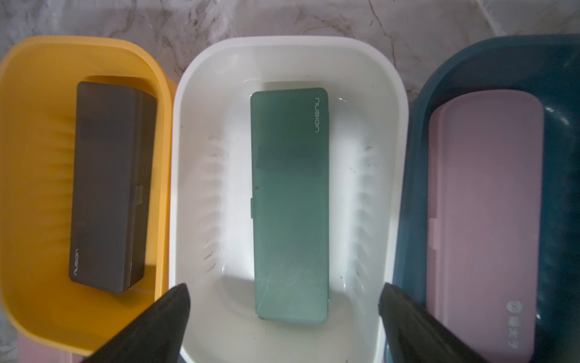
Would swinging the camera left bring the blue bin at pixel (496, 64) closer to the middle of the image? no
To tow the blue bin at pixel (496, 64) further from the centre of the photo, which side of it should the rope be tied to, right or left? right
